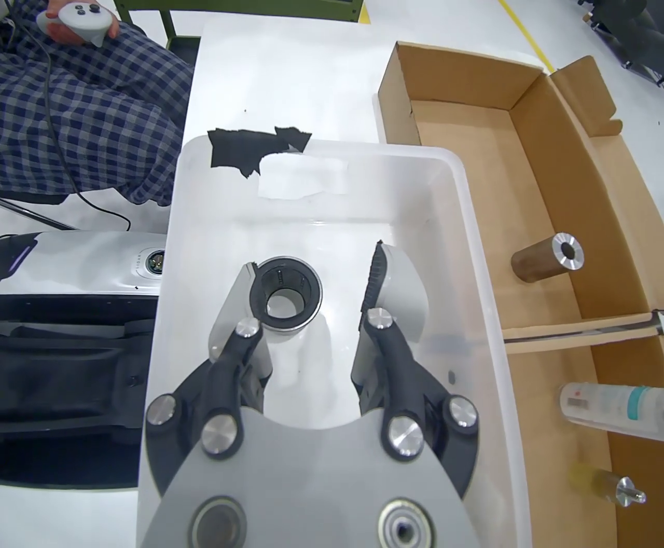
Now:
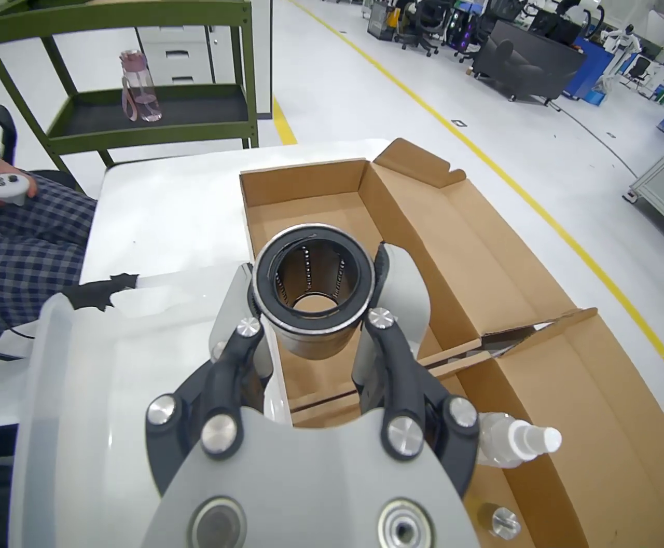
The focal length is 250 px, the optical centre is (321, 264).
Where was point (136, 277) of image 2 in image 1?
[307, 136]
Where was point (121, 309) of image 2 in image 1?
[260, 181]
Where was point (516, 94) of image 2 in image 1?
[632, 61]
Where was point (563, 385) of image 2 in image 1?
out of view
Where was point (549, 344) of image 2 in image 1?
out of view
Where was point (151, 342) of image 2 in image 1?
[271, 232]
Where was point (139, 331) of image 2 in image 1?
[258, 217]
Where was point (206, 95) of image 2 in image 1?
out of view
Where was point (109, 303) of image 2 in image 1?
[257, 168]
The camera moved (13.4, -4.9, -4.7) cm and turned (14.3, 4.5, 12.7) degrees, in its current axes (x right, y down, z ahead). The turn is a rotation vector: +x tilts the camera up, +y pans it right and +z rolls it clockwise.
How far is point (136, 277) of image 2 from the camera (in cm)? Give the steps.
Same point in image 1: (307, 136)
Lens distortion: small
Without the rotation = (307, 136) rotated by (-14.3, -4.5, -12.7) degrees = (270, 213)
Shift in x = 270 − 136 = 134 px
Pixels from centre = 270 − 321 = -51 px
Depth = (focal length × move right − pixels from centre × move ahead) / shift = (250 × 13.4 − (-51) × (-4.7)) / 134 = (3350 − 239.7) / 134 = 3110.3 / 134 = 23.2 cm
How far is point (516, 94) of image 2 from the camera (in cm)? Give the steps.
Same point in image 1: (632, 61)
Lens distortion: too large to triangulate
Depth by eye ≈ 262.1 cm
